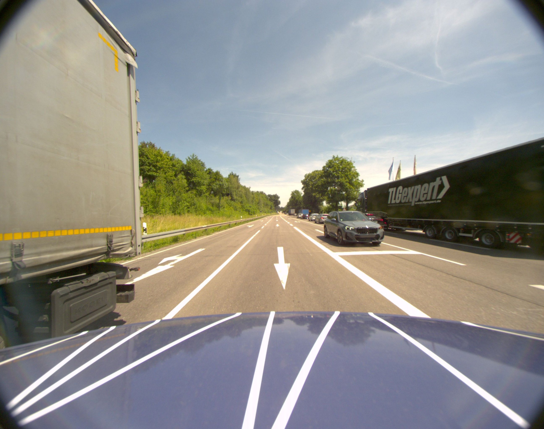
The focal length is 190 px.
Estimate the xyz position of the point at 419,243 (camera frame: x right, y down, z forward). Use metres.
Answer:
(7.72, 1.41, 10.09)

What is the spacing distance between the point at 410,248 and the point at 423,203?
4.97 m

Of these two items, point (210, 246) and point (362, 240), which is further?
point (210, 246)

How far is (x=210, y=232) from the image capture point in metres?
16.7

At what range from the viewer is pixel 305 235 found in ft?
45.3

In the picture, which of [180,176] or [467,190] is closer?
[467,190]

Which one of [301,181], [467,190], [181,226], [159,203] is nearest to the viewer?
[467,190]

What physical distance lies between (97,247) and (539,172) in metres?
11.9

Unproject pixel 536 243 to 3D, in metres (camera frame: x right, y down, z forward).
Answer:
(9.26, 0.94, 6.72)

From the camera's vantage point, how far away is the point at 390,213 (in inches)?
603

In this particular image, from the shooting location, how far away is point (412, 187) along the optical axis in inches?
501

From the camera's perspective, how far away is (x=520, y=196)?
698 centimetres

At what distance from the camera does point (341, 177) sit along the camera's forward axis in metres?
48.4

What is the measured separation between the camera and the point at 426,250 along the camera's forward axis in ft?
26.8

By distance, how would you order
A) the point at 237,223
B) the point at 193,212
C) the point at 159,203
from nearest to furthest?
1. the point at 237,223
2. the point at 159,203
3. the point at 193,212

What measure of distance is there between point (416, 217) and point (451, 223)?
255cm

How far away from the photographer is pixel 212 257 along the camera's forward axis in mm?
7611

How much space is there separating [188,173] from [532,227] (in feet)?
160

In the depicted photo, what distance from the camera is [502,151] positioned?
7.47 meters

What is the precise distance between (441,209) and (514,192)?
340 centimetres

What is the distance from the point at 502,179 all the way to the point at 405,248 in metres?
4.33

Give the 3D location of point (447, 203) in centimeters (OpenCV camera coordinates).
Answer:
(912, -70, 998)

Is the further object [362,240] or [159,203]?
[159,203]
